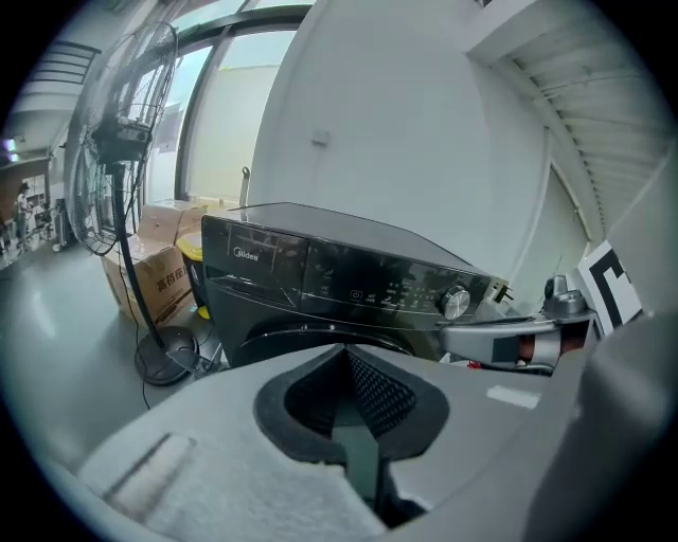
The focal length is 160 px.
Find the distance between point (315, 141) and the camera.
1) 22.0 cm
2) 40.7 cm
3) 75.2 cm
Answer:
3
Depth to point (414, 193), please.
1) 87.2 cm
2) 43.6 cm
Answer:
1
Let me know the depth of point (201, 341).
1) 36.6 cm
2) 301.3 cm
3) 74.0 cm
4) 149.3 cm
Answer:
3
